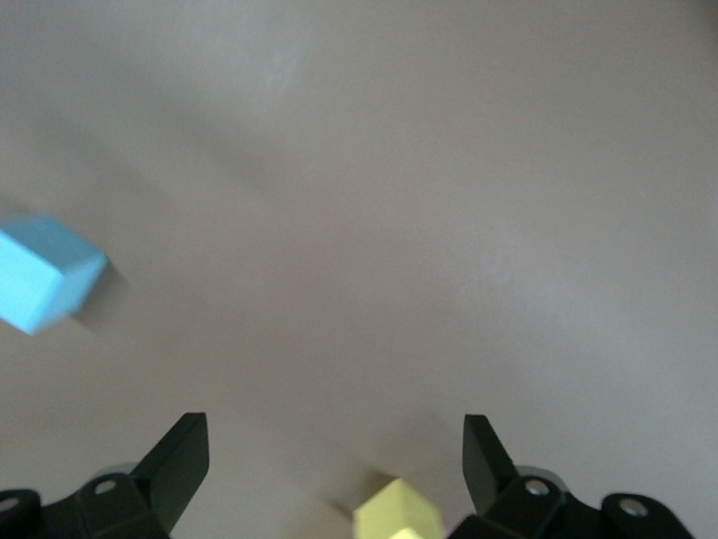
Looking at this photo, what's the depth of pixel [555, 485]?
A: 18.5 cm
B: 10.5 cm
B
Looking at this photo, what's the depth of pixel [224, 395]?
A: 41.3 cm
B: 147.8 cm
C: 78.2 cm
A
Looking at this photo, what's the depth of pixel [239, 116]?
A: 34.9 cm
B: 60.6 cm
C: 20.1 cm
A
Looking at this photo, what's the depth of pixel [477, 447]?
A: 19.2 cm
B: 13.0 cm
B
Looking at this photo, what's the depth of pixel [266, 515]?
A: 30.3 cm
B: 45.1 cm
B
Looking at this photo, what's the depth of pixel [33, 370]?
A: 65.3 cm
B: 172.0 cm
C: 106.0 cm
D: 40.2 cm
D
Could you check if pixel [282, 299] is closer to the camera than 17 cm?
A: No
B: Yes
A
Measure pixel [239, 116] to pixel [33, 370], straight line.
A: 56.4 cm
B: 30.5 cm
B
